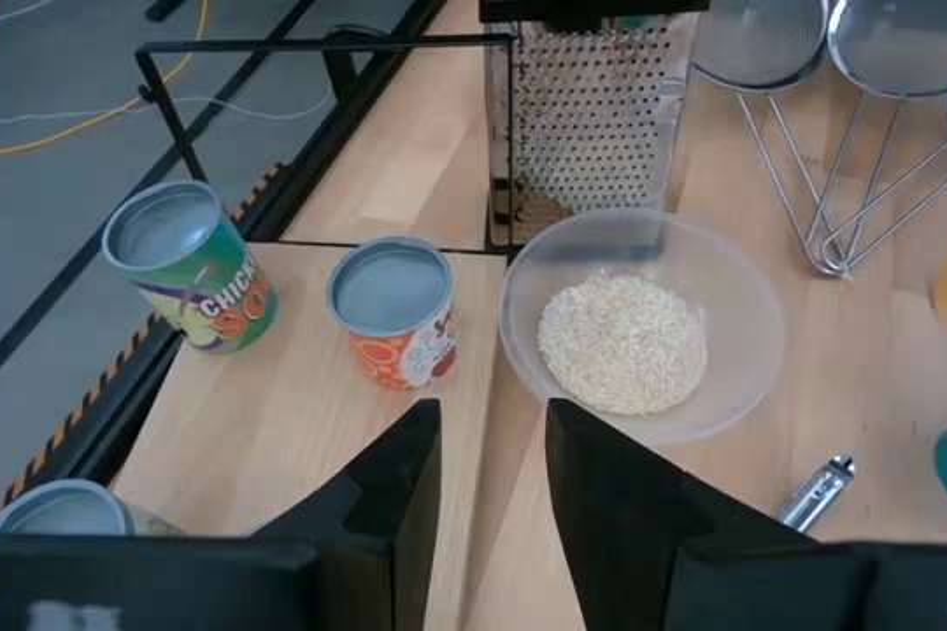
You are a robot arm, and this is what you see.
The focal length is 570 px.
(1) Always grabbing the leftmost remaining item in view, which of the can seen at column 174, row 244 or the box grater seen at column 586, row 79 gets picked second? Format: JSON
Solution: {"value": "the box grater"}
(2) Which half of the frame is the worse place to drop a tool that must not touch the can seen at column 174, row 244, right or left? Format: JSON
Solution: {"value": "left"}
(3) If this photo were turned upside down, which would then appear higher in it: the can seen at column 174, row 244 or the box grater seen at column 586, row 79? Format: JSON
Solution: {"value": "the can"}
